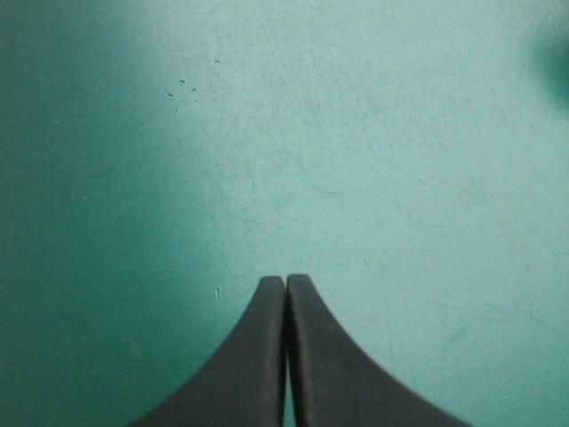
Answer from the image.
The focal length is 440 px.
Input: need distance the point at x=131, y=98 to the point at x=422, y=306
Give it in centimetres. Tell me briefly.
Output: Around 23.3 cm, point to point.
Input: Is the point at x=131, y=98 set back farther from the camera than the point at x=25, y=377?
Output: yes
Input: what is distance of the point at x=422, y=306 to the camera
Give it in centimetres. Tell me briefly.
Output: Approximately 26.5 cm.
Input: How far into the scene is the point at x=134, y=92, counting from the camera, in centimetres? Tell me briefly.
Output: 30.3 cm or so.
